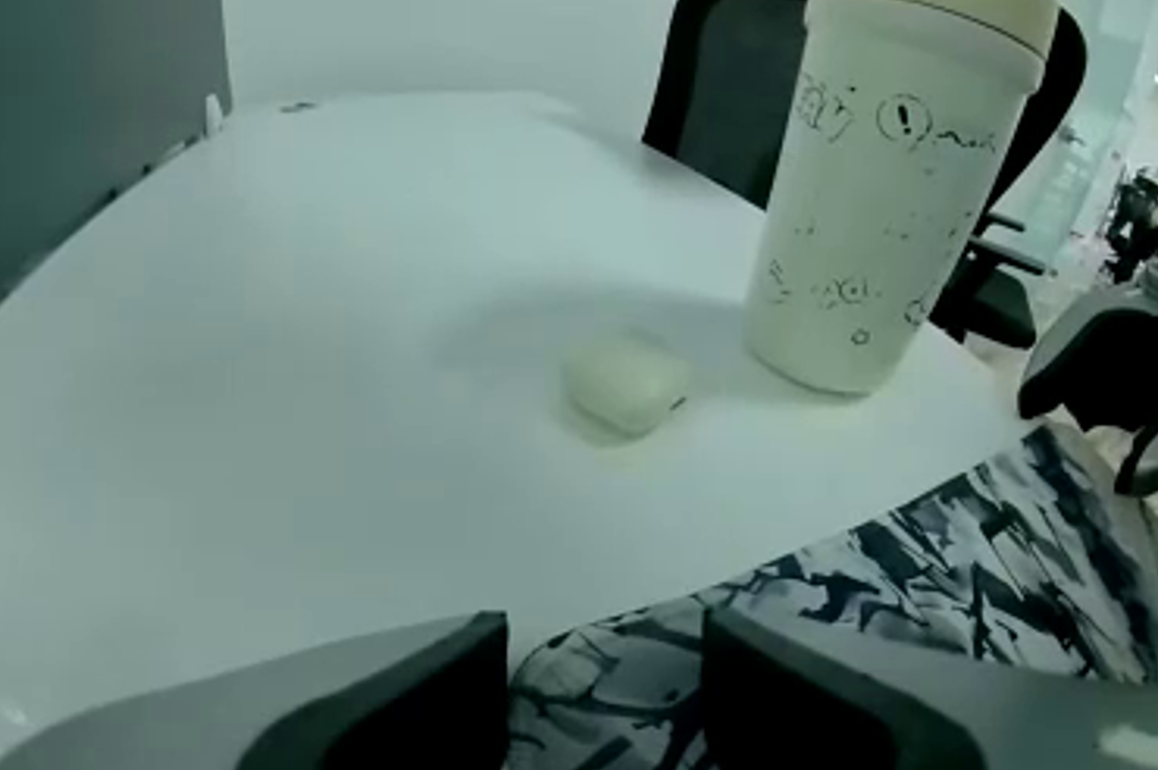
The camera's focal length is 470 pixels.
The physical width of the small white case comes out to 1.7 inches.
